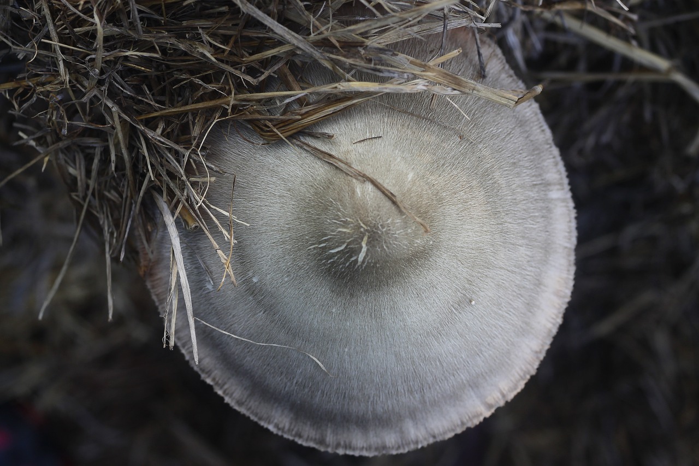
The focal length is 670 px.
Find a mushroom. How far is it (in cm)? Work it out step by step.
Location: (384, 267)
Opposite edges: (216, 386), (555, 148)
Size in pixels = √((555 - 216)² + (386 - 148)²) = 414 px
True size ≈ 9.3 cm
Distance from the camera = focal length · true size / size in pixels = 670 · 9.3 / 414 = 15.1 cm
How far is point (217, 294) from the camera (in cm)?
15.4
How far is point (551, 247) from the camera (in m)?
0.155
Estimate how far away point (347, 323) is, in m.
0.150
